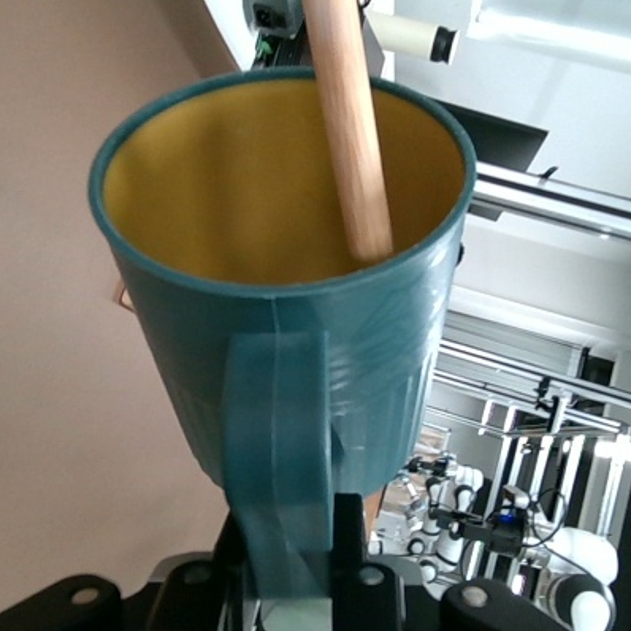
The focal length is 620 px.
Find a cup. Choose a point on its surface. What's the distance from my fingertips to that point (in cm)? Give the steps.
Where the fingertips would meet: at (297, 526), depth: about 16.4 cm
Cup: at (294, 349), depth: about 10.3 cm
Forward = object depth - fingertip depth = 10.3 - 16.4 = -6.1 cm
Right of the fingertips: about 0.3 cm
Down from the fingertips: about -5.3 cm
Straight-line distance = sqrt(forward^2 + right^2 + down^2) = sqrt((-6.1)^2 + 0.3^2 + (-5.3)^2) = 8.1 cm
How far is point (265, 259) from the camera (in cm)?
18.1
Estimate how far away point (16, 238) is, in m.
0.431
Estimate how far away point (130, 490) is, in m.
0.755
